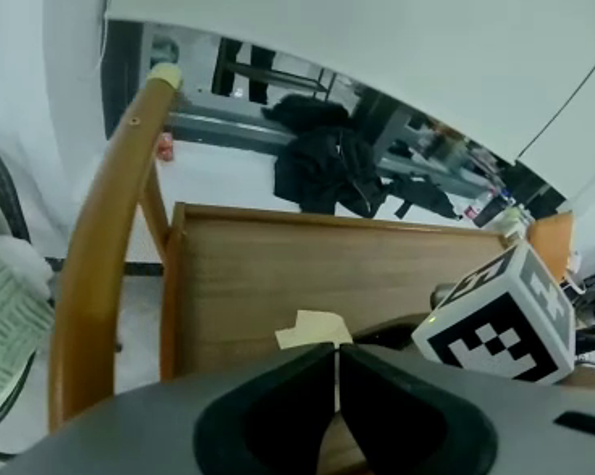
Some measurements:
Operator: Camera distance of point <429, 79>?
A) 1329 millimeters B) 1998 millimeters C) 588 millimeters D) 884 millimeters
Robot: C)
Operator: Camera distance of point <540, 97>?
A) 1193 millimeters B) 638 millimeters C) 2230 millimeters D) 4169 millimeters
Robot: B)
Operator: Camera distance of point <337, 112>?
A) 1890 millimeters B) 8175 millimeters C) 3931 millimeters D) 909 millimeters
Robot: D)
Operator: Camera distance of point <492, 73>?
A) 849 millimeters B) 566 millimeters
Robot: B)
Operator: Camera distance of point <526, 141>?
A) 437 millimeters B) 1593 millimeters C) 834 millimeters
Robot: C)
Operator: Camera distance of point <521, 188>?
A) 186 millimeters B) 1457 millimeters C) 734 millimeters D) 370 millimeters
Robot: B)
